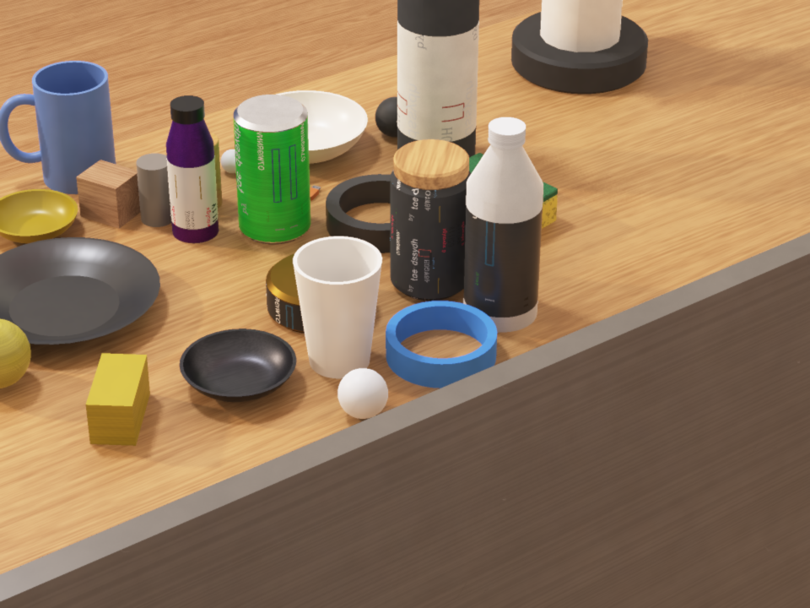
**i need the depth for the bottle at column 191, row 172
Use a full sentence.**
The z-distance from the camera to the bottle at column 191, row 172 is 1.70 m.

**Give me the direct distance from the mug at column 66, row 122 to the can at column 272, row 168. Use a full sentence.**
The vector from the mug at column 66, row 122 to the can at column 272, row 168 has a length of 0.22 m.

**Which is closer to the camera if you compare the can at column 272, row 168 and point column 33, row 149? Use a full sentence.**
Between the can at column 272, row 168 and point column 33, row 149, the lens is nearest to the can at column 272, row 168.

**The bottle at column 191, row 172 from the plate at column 74, row 288, distance? Use a full sentence.**
The direct distance between the bottle at column 191, row 172 and the plate at column 74, row 288 works out to 0.15 m.

**Range to the plate at column 74, row 288? Use a full sentence.**
The depth at the plate at column 74, row 288 is 1.67 m.

**If you stretched a string from point column 483, row 264 straight to point column 534, row 209, how long would it be? Use a full sentence.**
As the crow flies, point column 483, row 264 to point column 534, row 209 is 0.07 m.

**What's the distance from my viewpoint to point column 178, row 226? Use a full sentence.**
The picture puts point column 178, row 226 at a depth of 1.74 m.

